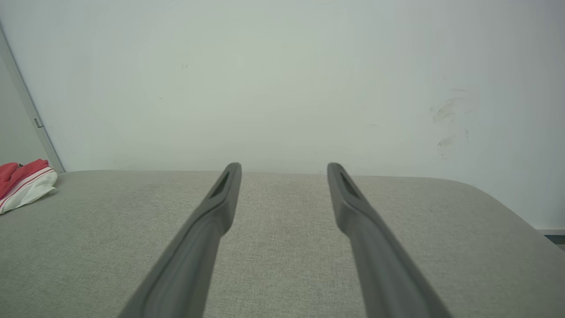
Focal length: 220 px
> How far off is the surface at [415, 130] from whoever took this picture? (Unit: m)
0.606 metres from the camera.
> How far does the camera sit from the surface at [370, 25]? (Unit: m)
The camera is 0.532 metres from the surface at [370, 25].
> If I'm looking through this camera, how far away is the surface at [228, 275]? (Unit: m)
That's 0.251 metres.
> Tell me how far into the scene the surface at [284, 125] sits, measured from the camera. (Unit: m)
Maybe 0.652 metres.
